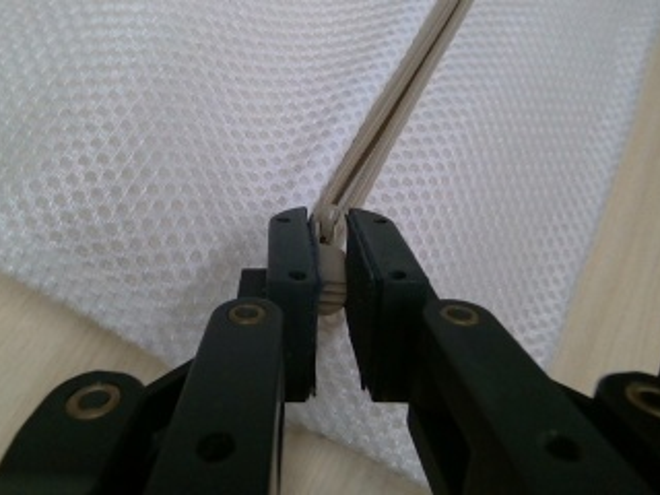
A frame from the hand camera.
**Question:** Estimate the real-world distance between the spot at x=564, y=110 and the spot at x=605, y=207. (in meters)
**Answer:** 0.039 meters.

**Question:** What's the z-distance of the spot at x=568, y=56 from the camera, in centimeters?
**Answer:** 18.0 centimeters.

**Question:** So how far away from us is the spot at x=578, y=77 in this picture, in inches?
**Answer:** 7.1 inches.

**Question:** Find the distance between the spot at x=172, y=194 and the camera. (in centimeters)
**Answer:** 12.3 centimeters.

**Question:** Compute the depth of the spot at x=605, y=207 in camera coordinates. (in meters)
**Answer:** 0.169 meters.

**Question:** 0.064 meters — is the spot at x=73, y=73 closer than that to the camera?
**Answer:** Nope.

